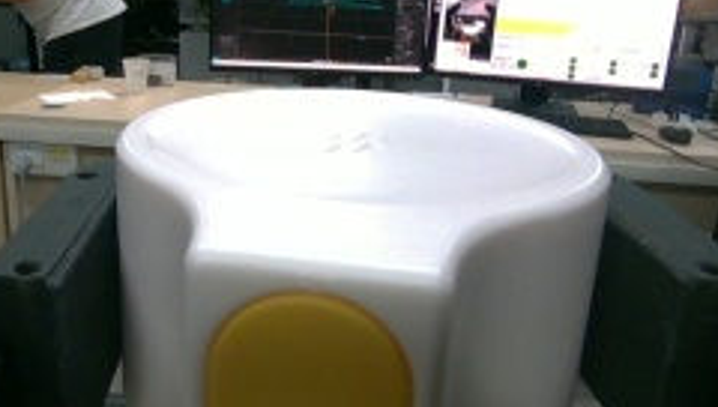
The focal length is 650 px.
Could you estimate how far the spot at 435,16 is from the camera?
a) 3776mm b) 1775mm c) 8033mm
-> b
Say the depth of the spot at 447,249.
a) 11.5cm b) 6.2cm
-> b
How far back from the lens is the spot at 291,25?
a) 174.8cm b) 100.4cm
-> a
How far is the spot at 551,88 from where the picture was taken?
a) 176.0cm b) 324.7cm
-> a
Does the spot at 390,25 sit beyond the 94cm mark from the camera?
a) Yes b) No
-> a
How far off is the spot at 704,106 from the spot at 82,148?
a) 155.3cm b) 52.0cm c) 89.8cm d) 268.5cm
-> a
